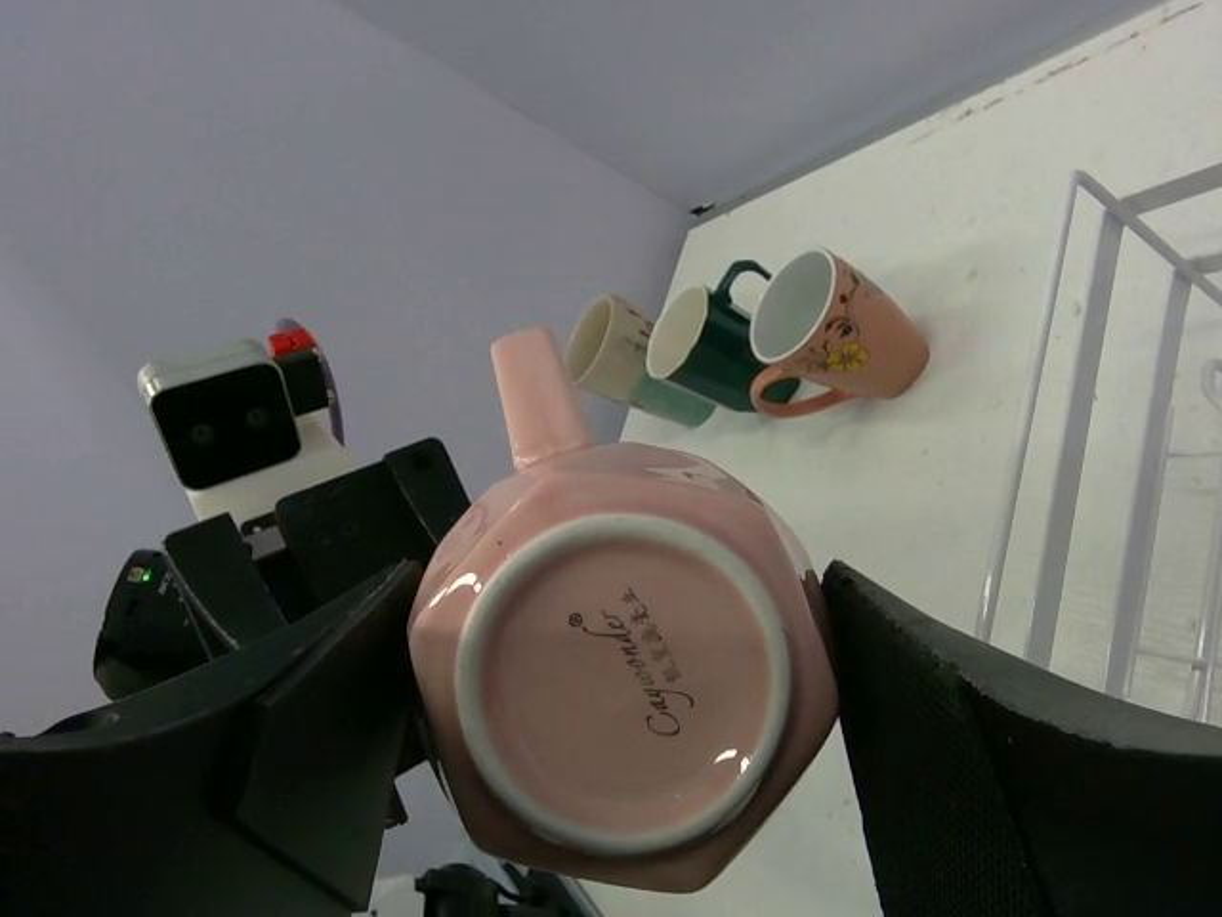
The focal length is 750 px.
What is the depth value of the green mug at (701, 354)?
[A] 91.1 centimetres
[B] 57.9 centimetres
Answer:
B
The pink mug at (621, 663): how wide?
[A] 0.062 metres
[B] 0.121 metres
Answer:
A
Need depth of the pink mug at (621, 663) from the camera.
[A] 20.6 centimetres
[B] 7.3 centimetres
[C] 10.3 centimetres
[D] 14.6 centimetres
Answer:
C
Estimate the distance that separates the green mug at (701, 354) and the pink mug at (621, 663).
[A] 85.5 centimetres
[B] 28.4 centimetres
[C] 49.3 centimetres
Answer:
C
